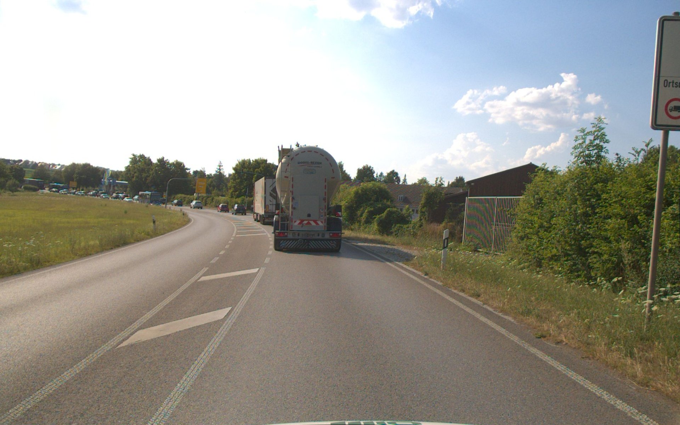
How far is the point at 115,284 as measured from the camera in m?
11.6

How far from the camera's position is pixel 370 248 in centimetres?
2415

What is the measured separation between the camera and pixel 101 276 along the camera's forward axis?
1297 centimetres

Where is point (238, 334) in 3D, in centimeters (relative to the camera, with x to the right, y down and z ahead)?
(-132, 146, 702)

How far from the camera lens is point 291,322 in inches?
309

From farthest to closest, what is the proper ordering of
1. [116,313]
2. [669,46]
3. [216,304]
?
[216,304] > [116,313] > [669,46]

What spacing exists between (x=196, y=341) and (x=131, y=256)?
12.9 m

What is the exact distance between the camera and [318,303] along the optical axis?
9.50m

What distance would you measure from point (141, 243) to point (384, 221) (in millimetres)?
15562

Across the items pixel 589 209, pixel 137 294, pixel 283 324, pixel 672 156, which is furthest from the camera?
pixel 589 209

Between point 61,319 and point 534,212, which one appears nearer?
point 61,319

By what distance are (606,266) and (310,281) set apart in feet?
20.7

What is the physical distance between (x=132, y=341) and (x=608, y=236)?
10.1m

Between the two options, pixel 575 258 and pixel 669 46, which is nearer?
pixel 669 46

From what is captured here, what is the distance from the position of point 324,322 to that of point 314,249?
12.8 meters

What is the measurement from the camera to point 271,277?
13.0 m

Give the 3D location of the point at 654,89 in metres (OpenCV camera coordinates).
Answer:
(3.59, -1.32, 6.65)

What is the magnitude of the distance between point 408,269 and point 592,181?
5.07m

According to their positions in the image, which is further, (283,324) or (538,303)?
(538,303)

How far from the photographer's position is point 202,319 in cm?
797

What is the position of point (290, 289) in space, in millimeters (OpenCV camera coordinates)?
(-1073, 1487, 11150)

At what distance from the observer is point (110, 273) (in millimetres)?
13501

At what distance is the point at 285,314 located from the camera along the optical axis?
8390mm
